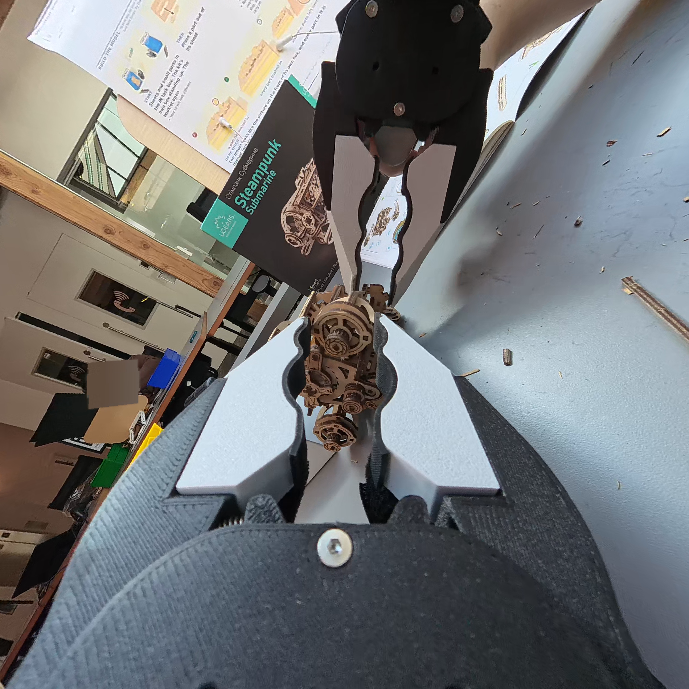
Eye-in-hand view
Along the viewing direction, how far away is the point at column 319, row 121? -> 6.6 in
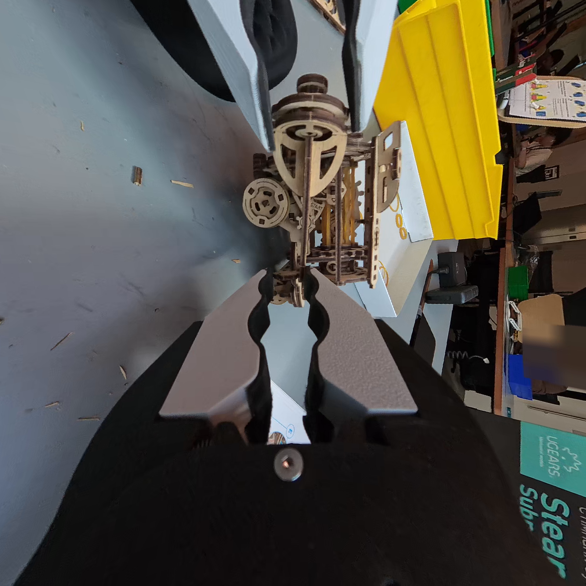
Along the viewing direction, how far away is the point at column 79, row 203? -> 4.4 in
